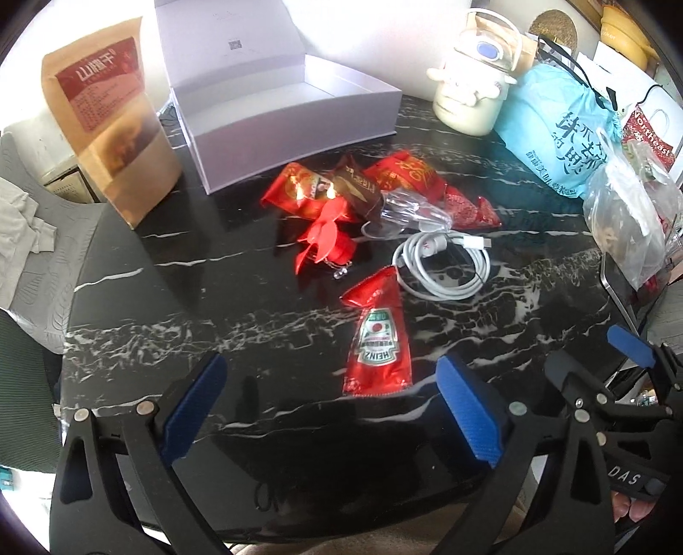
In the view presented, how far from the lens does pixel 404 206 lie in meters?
0.168

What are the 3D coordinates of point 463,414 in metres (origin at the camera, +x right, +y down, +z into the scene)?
(0.048, 0.052, 0.078)

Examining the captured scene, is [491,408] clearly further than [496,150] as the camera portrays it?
No

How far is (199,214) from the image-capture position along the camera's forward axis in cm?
19.4

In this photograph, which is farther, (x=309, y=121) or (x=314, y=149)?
(x=314, y=149)

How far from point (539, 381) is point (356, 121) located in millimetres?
283

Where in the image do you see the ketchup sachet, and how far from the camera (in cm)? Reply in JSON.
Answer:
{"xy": [378, 337], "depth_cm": 14.0}

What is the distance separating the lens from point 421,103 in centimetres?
35.2

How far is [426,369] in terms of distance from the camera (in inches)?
5.53

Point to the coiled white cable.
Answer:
[444, 267]

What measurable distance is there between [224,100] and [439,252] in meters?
0.373

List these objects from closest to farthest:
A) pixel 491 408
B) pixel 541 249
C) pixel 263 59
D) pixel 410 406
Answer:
pixel 491 408 → pixel 410 406 → pixel 541 249 → pixel 263 59

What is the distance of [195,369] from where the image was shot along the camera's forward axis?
8.8cm

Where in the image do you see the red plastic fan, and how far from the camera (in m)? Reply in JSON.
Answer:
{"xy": [325, 238], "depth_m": 0.147}

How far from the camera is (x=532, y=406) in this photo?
0.125m

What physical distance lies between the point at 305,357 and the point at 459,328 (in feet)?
0.328

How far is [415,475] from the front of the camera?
10.8 centimetres

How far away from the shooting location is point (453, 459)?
112 millimetres

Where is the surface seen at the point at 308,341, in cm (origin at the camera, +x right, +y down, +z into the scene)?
(-1.4, 3.8, 14.7)

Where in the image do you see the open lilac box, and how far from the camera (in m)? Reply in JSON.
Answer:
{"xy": [277, 114], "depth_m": 0.184}

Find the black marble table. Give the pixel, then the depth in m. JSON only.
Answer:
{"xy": [192, 308], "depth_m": 0.152}

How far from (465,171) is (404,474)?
0.287 metres
